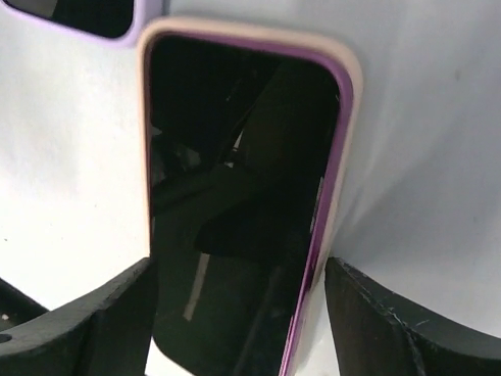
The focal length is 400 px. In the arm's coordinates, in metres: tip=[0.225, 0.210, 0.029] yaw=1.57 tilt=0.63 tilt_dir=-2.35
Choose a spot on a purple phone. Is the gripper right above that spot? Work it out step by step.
Purple phone: at (105, 7)
Where the gripper would land: (242, 264)
Offset right in the image: about -0.048 m
Offset up in the image: about 0.086 m
Image right, in the arm's axes = (cos(yaw), sin(yaw)) = (cos(1.57), sin(1.57)) = (0.001, 1.000)
Image up, in the arm's axes = (-sin(yaw), cos(yaw)) = (-1.000, 0.001)
Move = offset right * image right + offset up * image up = -0.048 * (0.001, 1.000) + 0.086 * (-1.000, 0.001) = (-0.086, -0.048) m
New position = tip + move = (0.225, 0.210) + (-0.086, -0.048) = (0.139, 0.162) m
Length of the move = sqrt((-0.086)^2 + (-0.048)^2) = 0.098 m
Lined up (within 0.02 m)? 0.098 >= 0.02, so no
